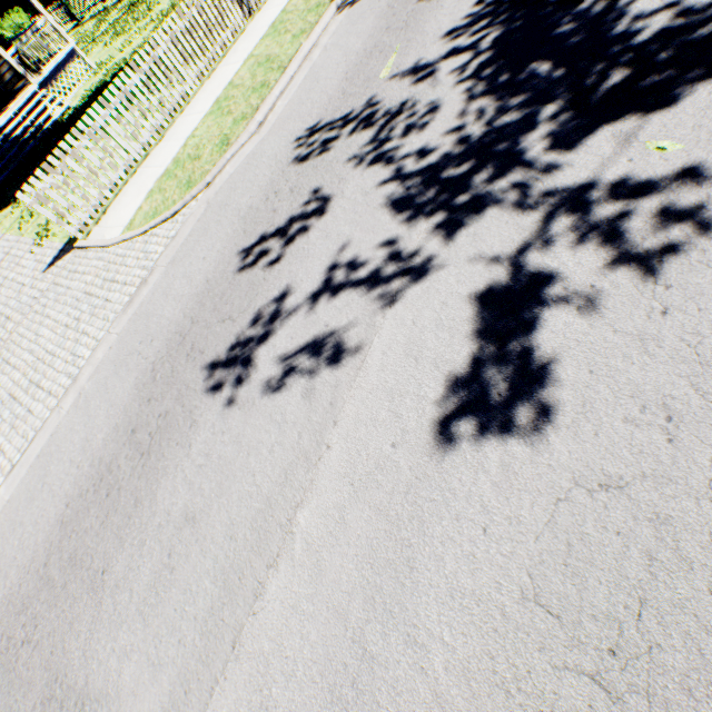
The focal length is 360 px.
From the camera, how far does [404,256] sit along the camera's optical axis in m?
4.00

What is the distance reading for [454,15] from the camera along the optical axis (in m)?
5.80

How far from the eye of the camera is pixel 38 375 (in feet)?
19.9

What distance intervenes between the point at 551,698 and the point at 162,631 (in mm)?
3156

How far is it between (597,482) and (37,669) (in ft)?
18.1

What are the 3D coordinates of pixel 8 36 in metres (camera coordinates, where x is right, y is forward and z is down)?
(-27.13, 27.78, -24.96)

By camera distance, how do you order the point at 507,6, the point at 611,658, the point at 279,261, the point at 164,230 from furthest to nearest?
the point at 164,230 > the point at 507,6 > the point at 279,261 > the point at 611,658

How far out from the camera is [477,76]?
487 cm

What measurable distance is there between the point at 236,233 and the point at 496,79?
13.8ft

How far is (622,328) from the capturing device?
9.18ft

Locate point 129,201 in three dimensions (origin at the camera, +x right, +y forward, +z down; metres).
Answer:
(-4.87, 7.66, -3.32)

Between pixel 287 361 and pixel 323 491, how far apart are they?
59.0 inches

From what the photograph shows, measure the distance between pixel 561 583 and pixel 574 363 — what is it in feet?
5.12

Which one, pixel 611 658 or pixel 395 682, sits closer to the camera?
pixel 611 658

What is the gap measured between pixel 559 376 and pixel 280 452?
2593 millimetres

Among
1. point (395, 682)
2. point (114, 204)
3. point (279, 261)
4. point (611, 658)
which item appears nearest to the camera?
point (611, 658)

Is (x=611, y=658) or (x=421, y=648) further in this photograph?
(x=421, y=648)

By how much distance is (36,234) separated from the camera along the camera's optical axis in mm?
9523

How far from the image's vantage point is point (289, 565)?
119 inches

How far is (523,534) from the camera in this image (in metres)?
2.48

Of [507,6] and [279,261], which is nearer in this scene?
[279,261]

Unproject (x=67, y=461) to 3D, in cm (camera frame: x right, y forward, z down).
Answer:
(-391, 482, 142)

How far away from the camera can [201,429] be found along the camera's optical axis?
4.09 metres
